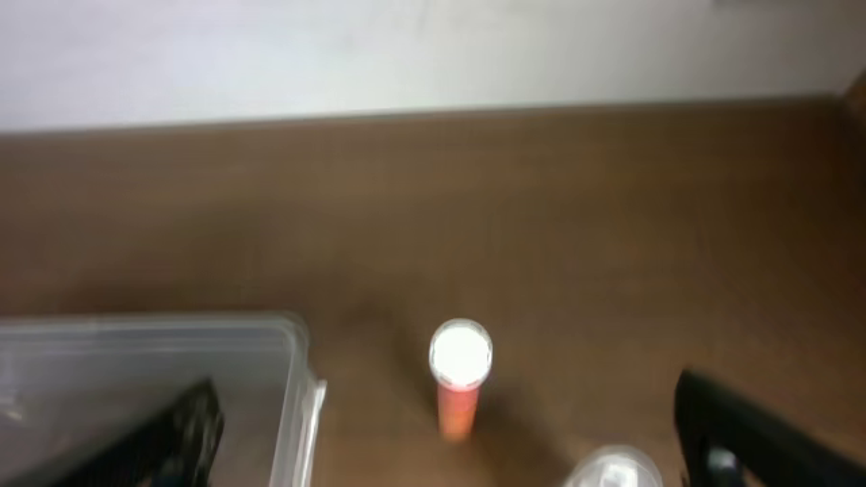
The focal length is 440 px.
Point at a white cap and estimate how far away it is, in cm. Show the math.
Pixel: (462, 345)
Edges: (429, 353), (491, 353)
Size in the image = 491 − 429 = 62 px
True size ≈ 3.4 cm
Depth = focal length × true size ÷ size in the image = 440 × 3.4 ÷ 62 = 24.1 cm
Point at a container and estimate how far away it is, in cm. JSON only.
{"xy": [91, 369], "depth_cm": 34.3}
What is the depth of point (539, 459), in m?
0.33
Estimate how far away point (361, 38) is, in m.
0.51
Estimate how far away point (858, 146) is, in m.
0.53
